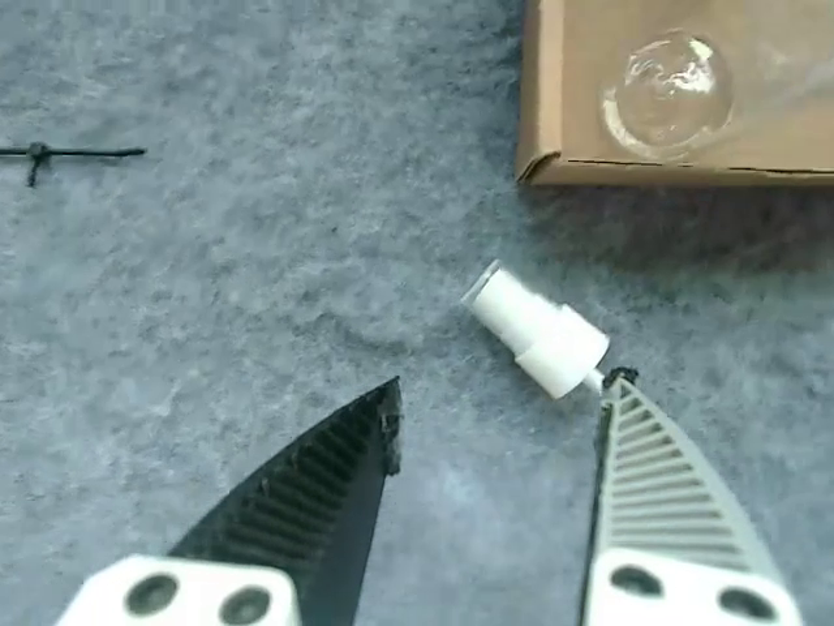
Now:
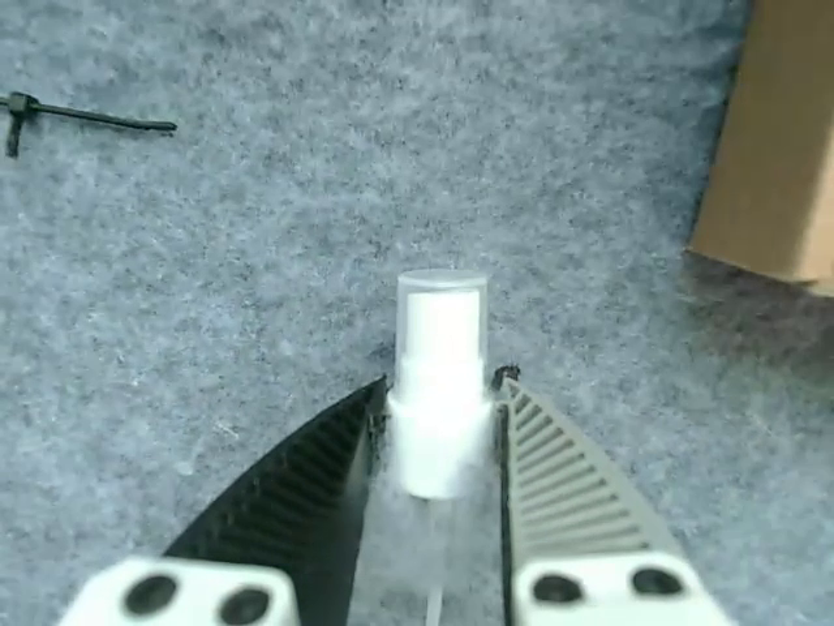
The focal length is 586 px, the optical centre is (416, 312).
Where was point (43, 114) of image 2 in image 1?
[53, 156]
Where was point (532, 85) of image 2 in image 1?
[389, 88]
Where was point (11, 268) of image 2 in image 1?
[29, 273]
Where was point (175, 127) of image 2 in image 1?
[144, 151]
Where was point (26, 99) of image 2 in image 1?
[41, 147]
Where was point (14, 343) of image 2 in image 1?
[30, 332]
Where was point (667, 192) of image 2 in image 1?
[495, 146]
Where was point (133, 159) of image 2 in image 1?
[115, 180]
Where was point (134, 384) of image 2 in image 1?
[123, 349]
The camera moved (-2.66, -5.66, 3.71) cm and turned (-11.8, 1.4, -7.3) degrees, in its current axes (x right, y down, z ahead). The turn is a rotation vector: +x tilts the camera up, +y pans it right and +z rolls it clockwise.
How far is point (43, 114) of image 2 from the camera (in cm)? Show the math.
In image 1: (53, 156)
Lens distortion: small
With the camera's turn undone = (53, 156) rotated by (11.8, -1.4, 7.3) degrees = (32, -39)
Disparity in y = -39 - 114 = -153 px
Pixels from centre = -39 - 312 = -351 px
Depth = (focal length * move down - pixels from centre * move ahead) / disparity = (586 * (-5.66) - (-351) * 3.71) / (-153) = (-3316.76 - (-1302.21)) / (-153) = -2014.55 / (-153) = 13.2 cm
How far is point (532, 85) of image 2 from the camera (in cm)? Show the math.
In image 1: (389, 88)
Lens distortion: small
With the camera's turn undone = (389, 88) rotated by (11.8, -1.4, 7.3) degrees = (411, -67)
Disparity in y = -67 - 85 = -152 px
Pixels from centre = -67 - 312 = -379 px
Depth = (focal length * move down - pixels from centre * move ahead) / disparity = (586 * (-5.66) - (-379) * 3.71) / (-152) = (-3316.76 - (-1406.09)) / (-152) = -1910.67 / (-152) = 12.6 cm
